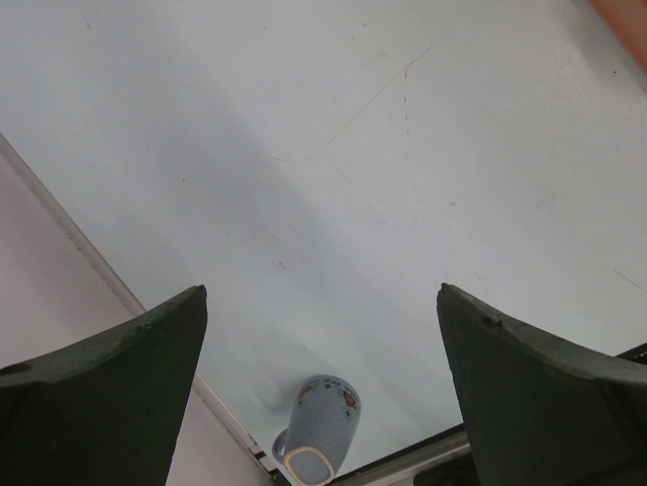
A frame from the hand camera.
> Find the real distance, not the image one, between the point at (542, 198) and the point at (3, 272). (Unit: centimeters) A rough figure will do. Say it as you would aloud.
Fifty-two centimetres.
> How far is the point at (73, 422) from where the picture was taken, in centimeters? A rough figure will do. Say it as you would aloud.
Seven centimetres.
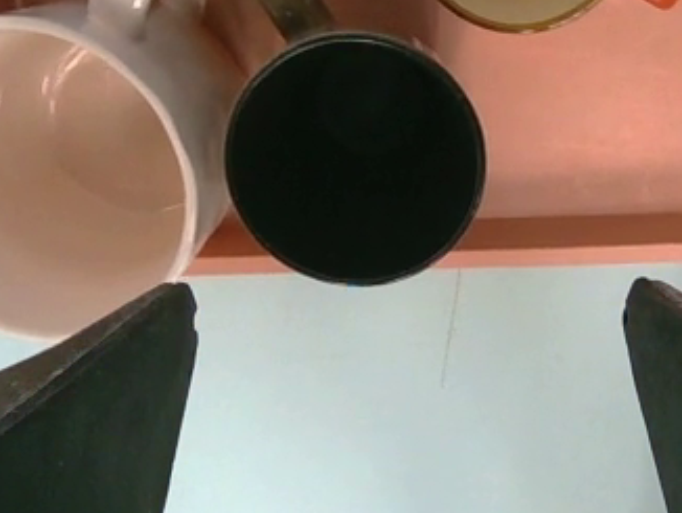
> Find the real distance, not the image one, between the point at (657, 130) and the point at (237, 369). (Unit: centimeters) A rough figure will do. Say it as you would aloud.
Twenty centimetres.
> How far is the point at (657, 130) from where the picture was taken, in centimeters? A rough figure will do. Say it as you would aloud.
Twenty-eight centimetres.
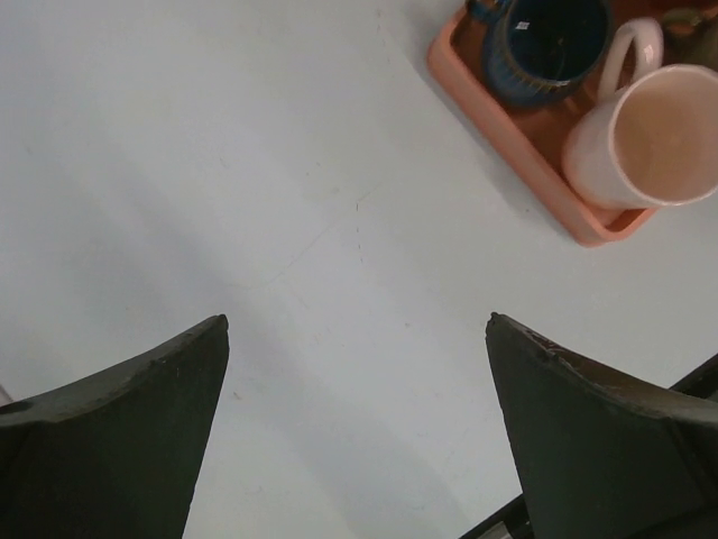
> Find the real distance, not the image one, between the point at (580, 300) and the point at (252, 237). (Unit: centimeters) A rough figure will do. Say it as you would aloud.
Thirty centimetres.
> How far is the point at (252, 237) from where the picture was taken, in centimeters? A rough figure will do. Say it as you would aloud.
Thirty-nine centimetres.
